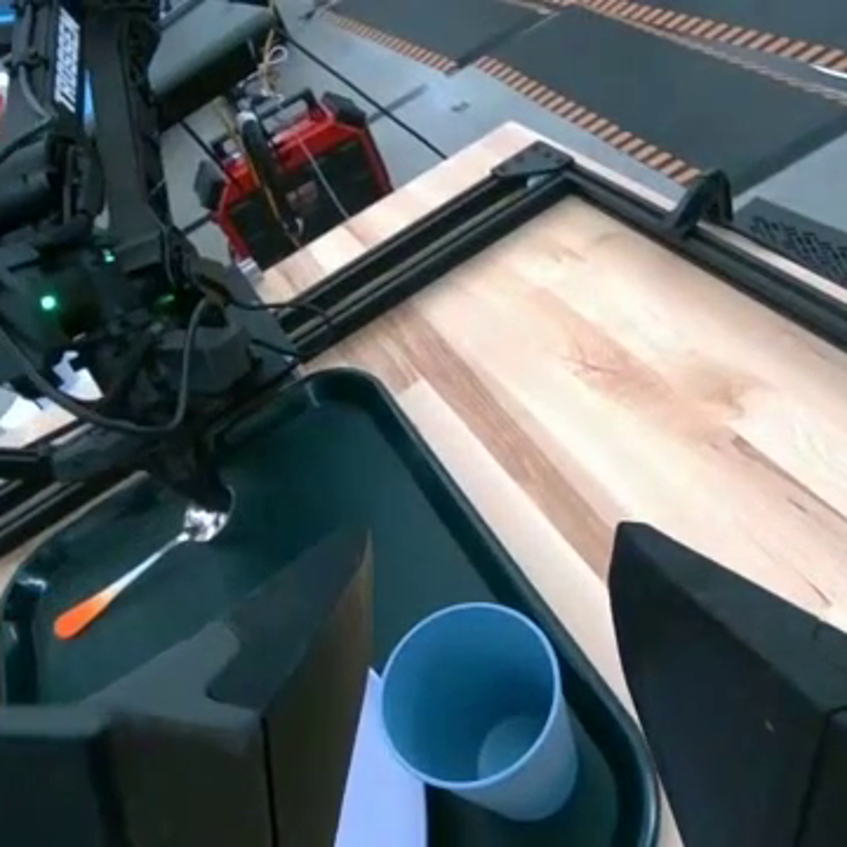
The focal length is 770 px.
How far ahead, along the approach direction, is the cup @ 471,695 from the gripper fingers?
Roughly 22.7 cm.
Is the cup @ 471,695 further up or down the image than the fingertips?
Down.
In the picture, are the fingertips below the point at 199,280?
Yes.
